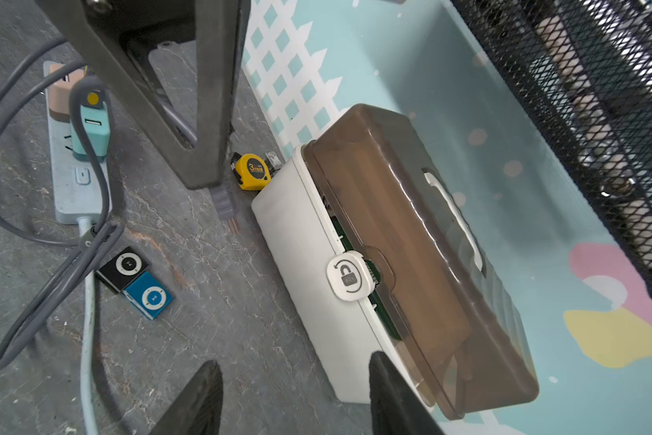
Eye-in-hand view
In the wrist camera image, pointing straight at the teal charger @ (91, 131) requires the gripper to move up.
The left/right displacement of the power strip @ (75, 196) relative to the tool tip is 20.6 centimeters left.
The lateral correction needed for the teal charger @ (91, 131) is to the left.
